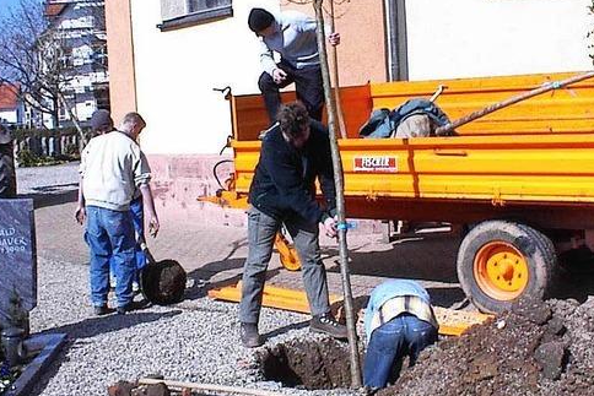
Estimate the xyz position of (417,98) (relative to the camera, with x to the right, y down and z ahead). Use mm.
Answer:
(999, -822, 8633)

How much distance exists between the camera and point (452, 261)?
9.23 m

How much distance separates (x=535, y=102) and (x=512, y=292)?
6.08 ft

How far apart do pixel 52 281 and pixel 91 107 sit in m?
47.6

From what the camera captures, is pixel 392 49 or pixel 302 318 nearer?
pixel 302 318

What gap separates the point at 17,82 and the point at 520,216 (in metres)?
36.9

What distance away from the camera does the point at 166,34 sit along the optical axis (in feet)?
43.7

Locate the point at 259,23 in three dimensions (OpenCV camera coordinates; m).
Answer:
(-0.29, -1.34, 8.07)

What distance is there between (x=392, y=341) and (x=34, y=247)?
9.53ft

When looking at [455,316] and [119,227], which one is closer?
[455,316]

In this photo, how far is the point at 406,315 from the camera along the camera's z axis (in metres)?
5.21

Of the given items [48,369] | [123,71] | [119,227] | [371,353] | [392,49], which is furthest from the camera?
[123,71]

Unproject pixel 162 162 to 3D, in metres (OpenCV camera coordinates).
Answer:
(-1.68, -0.45, 13.12)

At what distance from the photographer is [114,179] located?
810 centimetres

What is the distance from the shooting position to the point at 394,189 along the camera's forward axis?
7403 mm

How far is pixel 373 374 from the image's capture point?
17.4 ft

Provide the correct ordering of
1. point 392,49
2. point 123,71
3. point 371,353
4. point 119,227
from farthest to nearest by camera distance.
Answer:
point 123,71, point 392,49, point 119,227, point 371,353

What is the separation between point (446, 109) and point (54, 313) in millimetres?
3580

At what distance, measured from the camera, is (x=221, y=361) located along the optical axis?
6436 millimetres

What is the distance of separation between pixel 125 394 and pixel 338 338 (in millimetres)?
1584

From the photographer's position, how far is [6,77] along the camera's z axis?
41.4 m

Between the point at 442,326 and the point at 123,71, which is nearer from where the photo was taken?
the point at 442,326

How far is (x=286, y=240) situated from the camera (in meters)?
9.10
